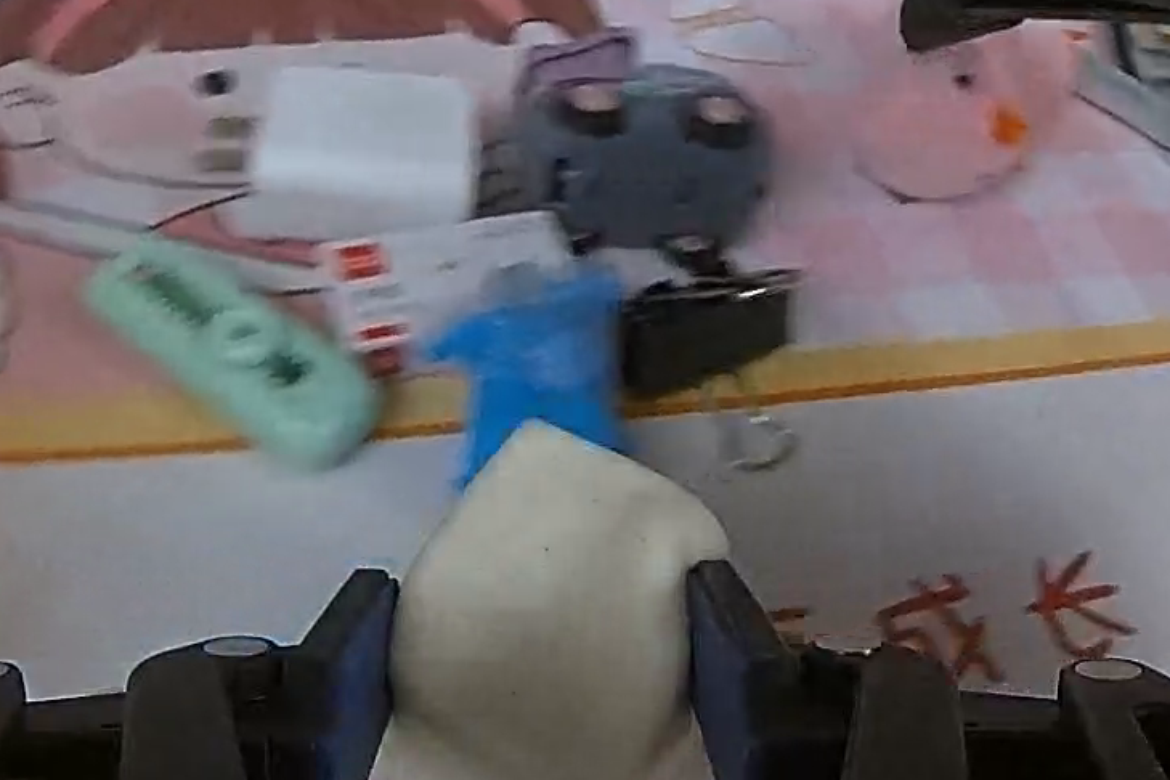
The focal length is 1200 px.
From the camera's angle, does the white charger head right if it's pushed at the grey-blue toy?
yes
If the arm swaps the places of the grey-blue toy and the mint green thermometer, which way does the grey-blue toy travel in the image, left or right?
left
Suppose the picture is rotated 270 degrees clockwise. Is the mint green thermometer then in the top or bottom half?
bottom
If this photo were printed and then turned round through a full circle, which side would the white charger be on, right or left?
left
